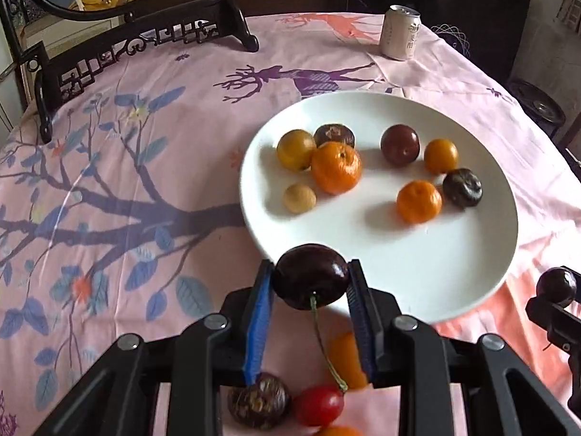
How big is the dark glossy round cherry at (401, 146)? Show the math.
Real size ≈ 3.9 cm
Edges: (391, 126), (409, 163)
Size in the image = √((409 - 391)² + (163 - 126)²) = 41 px
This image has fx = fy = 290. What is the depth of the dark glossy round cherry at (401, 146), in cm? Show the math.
Depth = focal length · real size / size in the image = 290 · 3.9 / 41 = 27.6 cm
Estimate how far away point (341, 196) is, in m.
0.259
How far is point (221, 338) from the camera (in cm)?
7.1
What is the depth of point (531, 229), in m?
0.247
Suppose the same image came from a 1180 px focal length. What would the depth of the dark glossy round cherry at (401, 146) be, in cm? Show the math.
Depth = focal length · real size / size in the image = 1180 · 3.9 / 41 = 112.2 cm
